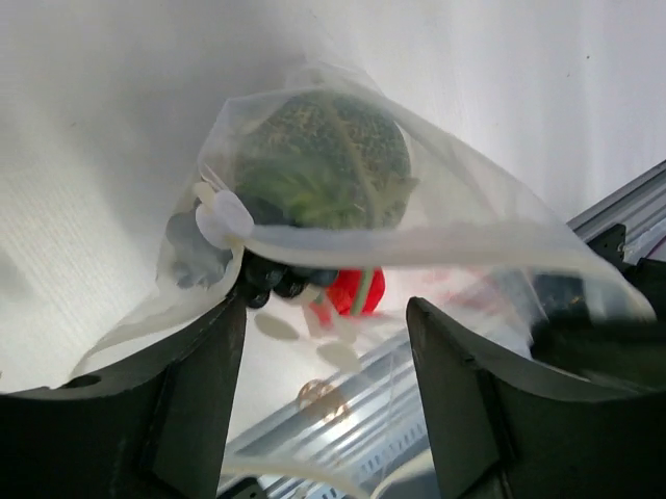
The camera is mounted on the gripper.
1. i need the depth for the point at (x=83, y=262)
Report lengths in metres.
Estimated at 0.281 m.
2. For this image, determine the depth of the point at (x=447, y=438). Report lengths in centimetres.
Somewhere near 10.2 cm.
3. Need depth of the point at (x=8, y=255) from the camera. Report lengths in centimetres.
Maybe 25.9 cm.
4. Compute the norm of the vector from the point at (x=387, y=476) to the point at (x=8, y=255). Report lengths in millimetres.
Just about 475 mm.
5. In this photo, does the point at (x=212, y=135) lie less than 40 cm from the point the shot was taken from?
yes
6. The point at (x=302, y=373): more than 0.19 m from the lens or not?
yes
